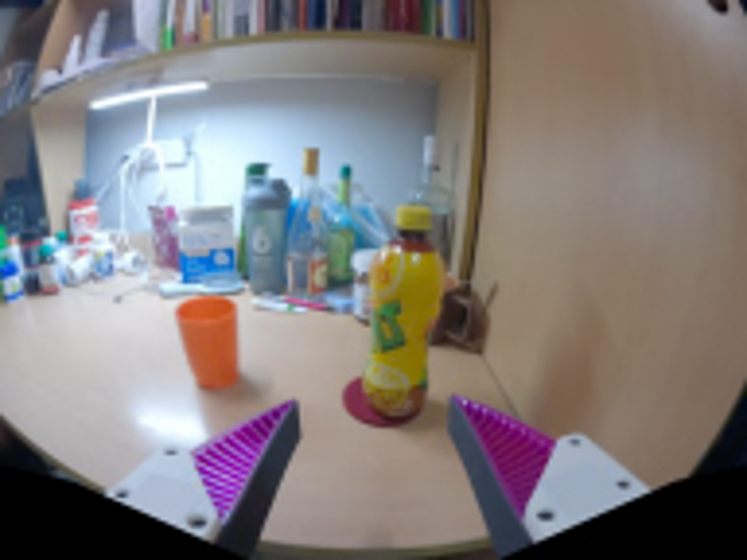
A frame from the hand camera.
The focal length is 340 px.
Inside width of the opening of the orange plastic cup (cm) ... 7 cm
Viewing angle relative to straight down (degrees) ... 71 deg
